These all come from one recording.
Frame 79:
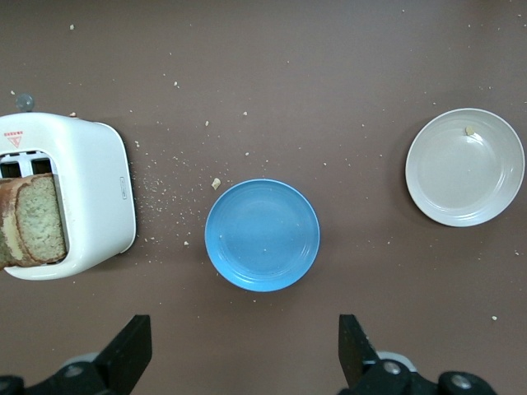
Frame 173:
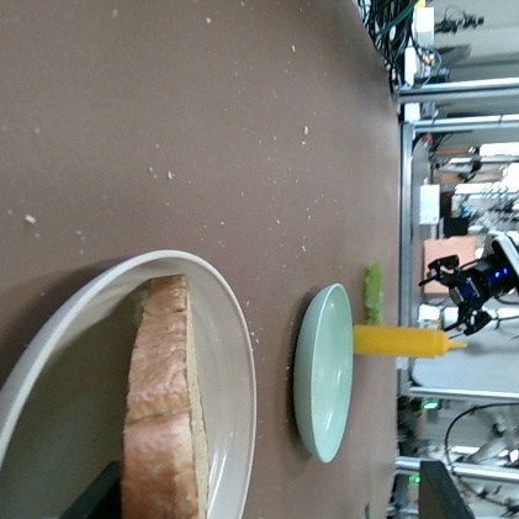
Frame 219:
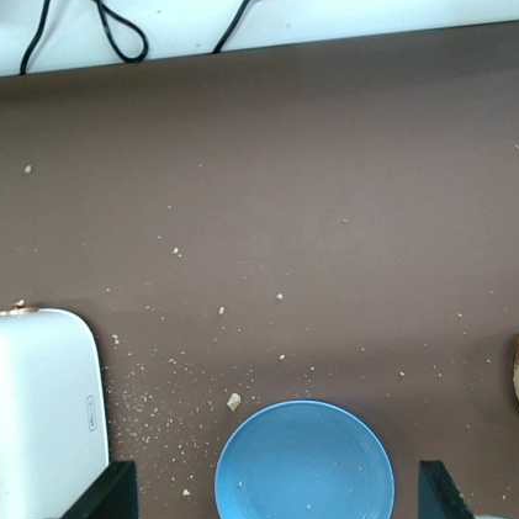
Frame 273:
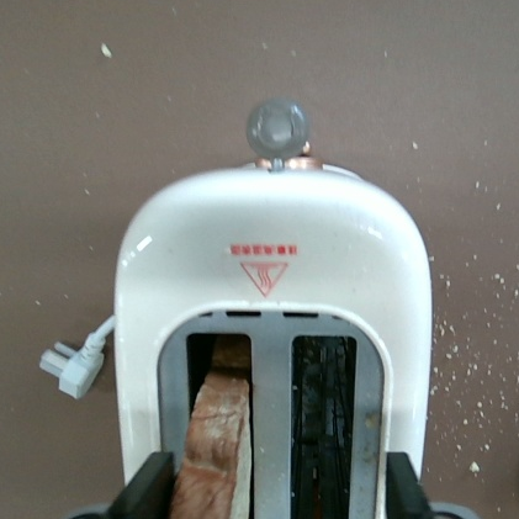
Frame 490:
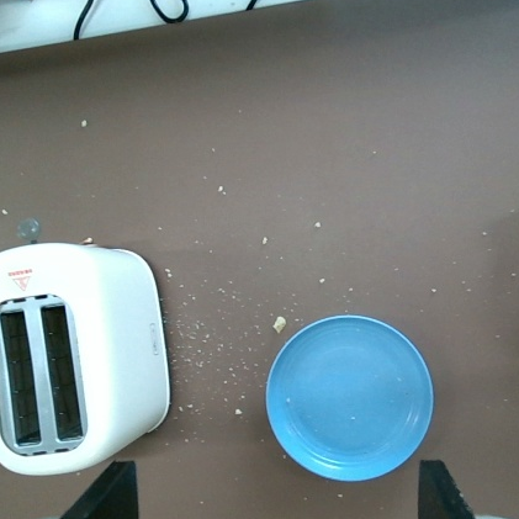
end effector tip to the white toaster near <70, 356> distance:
373 mm
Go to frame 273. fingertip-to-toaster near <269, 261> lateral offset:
4 mm to the left
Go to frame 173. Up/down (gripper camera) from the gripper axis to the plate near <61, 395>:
up
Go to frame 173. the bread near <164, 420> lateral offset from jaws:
29 mm to the left
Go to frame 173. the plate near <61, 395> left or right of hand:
left
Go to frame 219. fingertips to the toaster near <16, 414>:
334 mm
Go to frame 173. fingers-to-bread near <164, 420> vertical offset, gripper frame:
30 mm up
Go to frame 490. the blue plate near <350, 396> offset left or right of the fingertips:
59 mm to the right
